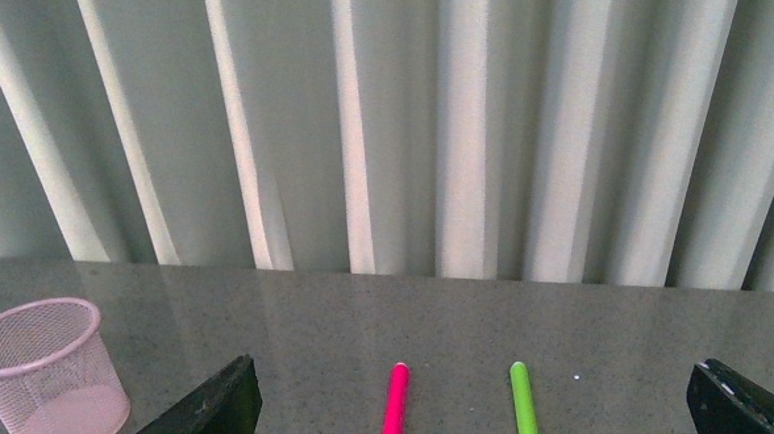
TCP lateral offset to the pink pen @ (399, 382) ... 1.2 inches to the left
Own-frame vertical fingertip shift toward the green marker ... down
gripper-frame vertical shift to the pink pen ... 10.4 inches down
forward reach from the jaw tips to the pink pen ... 10.8 inches
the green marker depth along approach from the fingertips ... 9.4 inches
